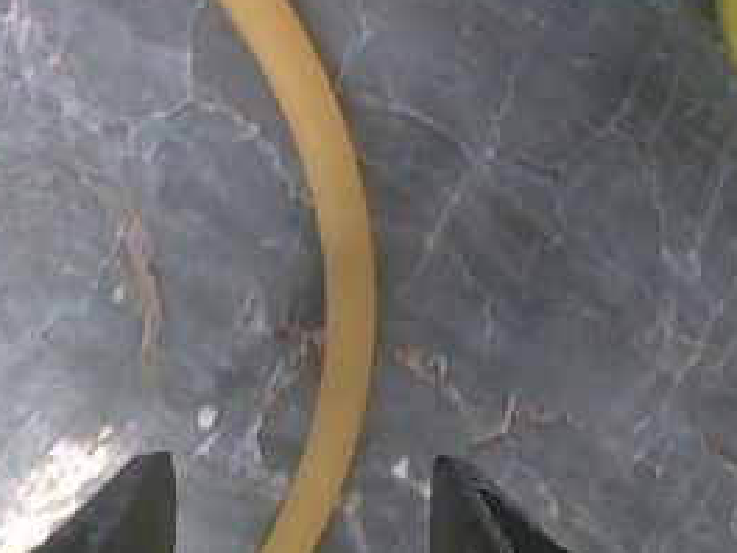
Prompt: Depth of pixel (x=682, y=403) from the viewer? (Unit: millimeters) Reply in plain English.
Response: Measured from the camera, pixel (x=682, y=403) is 172 mm away.

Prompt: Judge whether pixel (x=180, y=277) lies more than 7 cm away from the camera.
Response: Yes

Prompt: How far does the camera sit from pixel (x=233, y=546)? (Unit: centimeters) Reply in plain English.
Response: The estimated depth of pixel (x=233, y=546) from the camera is 17.1 cm.

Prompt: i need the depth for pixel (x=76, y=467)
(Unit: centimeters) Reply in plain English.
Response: The distance from the camera to pixel (x=76, y=467) is 16.4 cm.

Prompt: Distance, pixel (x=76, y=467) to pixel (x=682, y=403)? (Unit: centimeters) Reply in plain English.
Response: From pixel (x=76, y=467) to pixel (x=682, y=403) it is 9.4 cm.

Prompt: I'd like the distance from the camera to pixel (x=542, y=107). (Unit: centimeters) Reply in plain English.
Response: Pixel (x=542, y=107) is at a depth of 15.5 cm.

